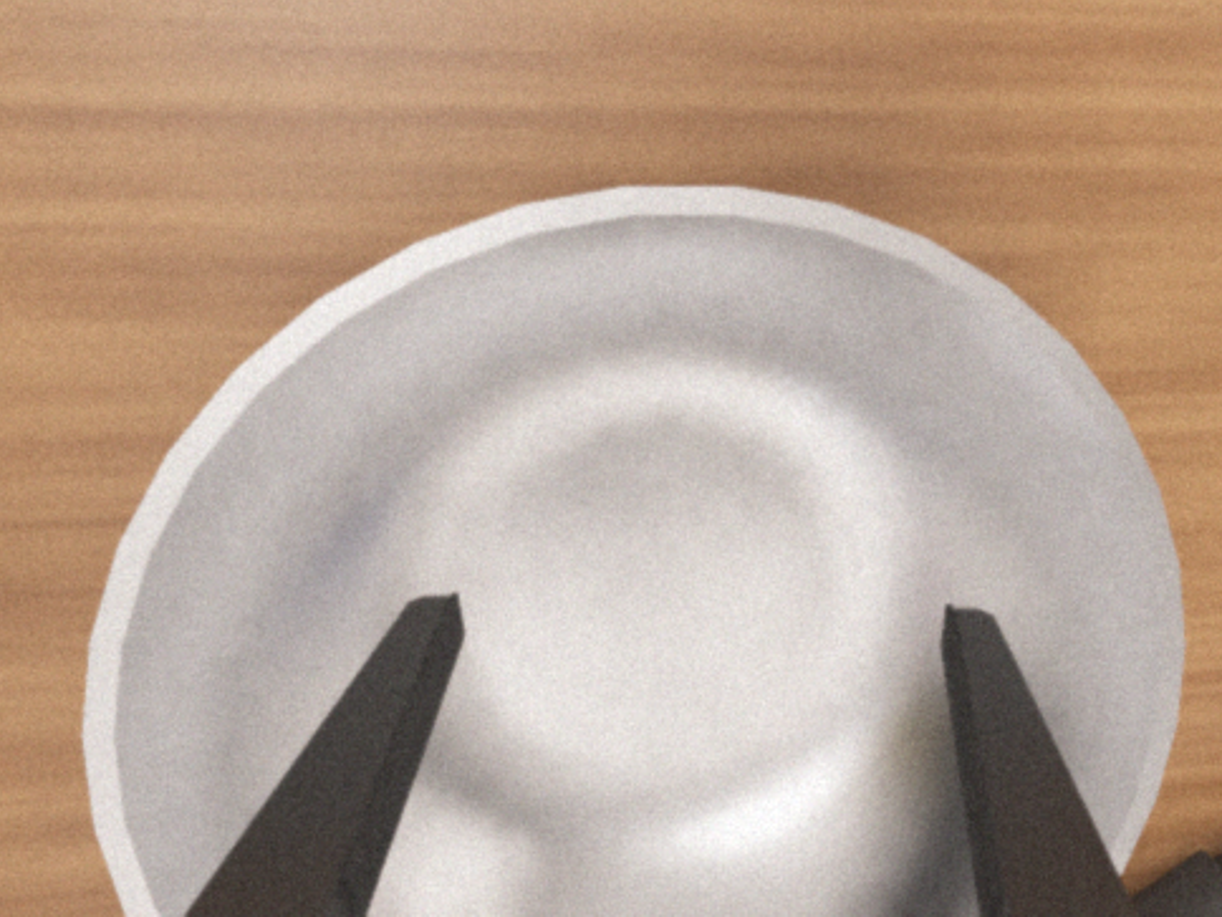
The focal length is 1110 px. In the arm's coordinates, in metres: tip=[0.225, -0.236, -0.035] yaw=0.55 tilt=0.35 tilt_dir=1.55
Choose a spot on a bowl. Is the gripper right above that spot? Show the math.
Bowl: pixel (642, 567)
Going straight down, the gripper lands at: (684, 546)
Error right in the picture ≈ -0.006 m
Error up in the picture ≈ -0.002 m
Picture right, in the arm's axes = (cos(yaw), sin(yaw)) = (cos(0.55), sin(0.55)) = (0.853, 0.523)
Picture up, in the arm's axes = (-sin(yaw), cos(yaw)) = (-0.523, 0.853)
Move = error right × picture right + error up × picture up = -0.006 × (0.853, 0.523) + (-0.002) × (-0.523, 0.853) = (-0.004, -0.005) m
New position = tip + move = (0.225, -0.236) + (-0.004, -0.005) = (0.221, -0.241) m
Distance to move = √((-0.004)² + (-0.005)²) = 0.006 m
Lined up (within 0.02 m)? 0.006 < 0.02, so yes
